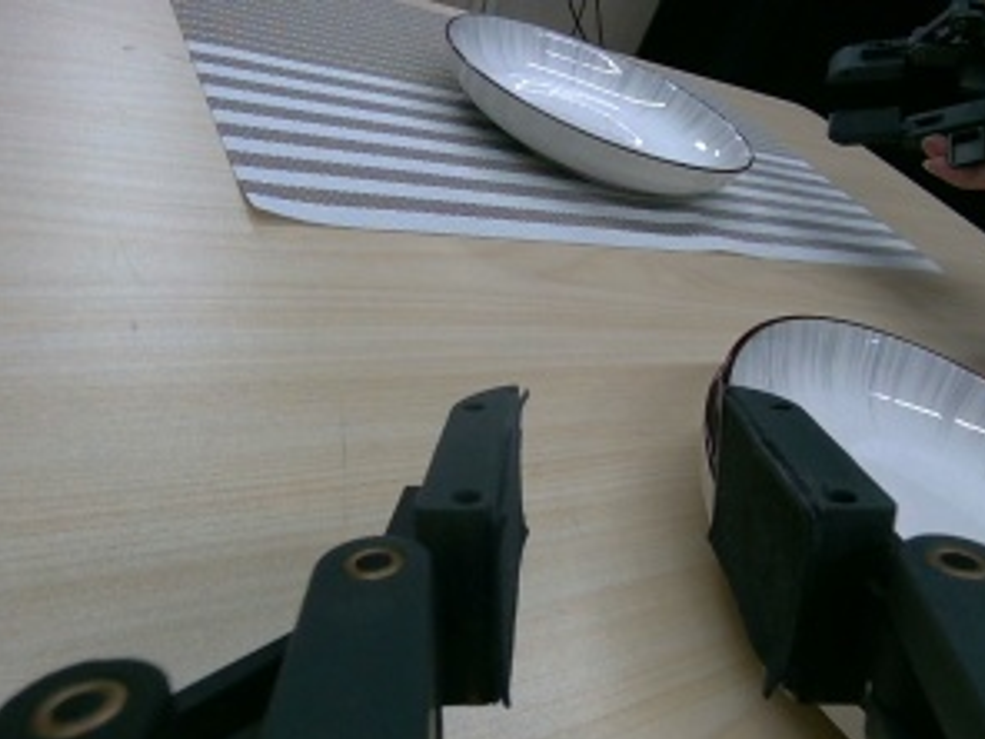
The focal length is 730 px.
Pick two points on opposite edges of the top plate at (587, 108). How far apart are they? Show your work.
Physical span ≈ 16.1 cm
Edge pixels: (449, 38), (729, 178)
Span in pixels = √((729 − 449)² + (178 − 38)²) = 313 px
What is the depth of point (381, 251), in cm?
25.0
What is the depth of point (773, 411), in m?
0.10
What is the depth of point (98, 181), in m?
0.22
